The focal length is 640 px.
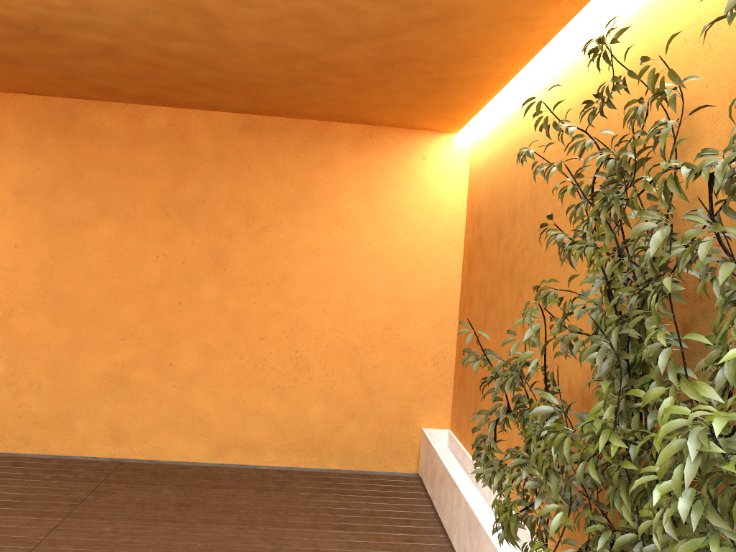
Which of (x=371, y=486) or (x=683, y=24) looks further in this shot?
(x=371, y=486)

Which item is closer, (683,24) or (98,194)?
(683,24)

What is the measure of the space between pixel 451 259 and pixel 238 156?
2.05 meters

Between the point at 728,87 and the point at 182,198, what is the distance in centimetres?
437

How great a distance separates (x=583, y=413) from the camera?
7.46 ft

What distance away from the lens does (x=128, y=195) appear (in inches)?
212

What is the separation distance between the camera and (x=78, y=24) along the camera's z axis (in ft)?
11.8

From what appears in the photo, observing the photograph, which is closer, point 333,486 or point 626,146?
point 626,146

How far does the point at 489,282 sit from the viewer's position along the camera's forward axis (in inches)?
183

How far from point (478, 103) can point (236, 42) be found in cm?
181

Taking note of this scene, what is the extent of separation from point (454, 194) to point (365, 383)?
1.82 m

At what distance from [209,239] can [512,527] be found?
398cm

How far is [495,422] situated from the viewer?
2752 mm

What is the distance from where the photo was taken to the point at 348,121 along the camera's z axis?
5453 mm

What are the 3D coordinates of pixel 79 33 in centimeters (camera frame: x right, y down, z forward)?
(-169, -142, 373)

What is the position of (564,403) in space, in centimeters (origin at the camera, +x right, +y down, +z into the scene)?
(76, 50, 248)

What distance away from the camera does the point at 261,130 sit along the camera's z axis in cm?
546

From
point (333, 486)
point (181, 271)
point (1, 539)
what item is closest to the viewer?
point (1, 539)

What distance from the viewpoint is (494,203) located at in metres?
4.68

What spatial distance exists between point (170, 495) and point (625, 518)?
3742mm

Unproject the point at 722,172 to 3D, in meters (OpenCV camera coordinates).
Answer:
(0.85, -0.25, 1.53)

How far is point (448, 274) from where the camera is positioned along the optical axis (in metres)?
5.59

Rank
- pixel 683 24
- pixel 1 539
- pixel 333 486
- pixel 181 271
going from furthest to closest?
1. pixel 181 271
2. pixel 333 486
3. pixel 1 539
4. pixel 683 24
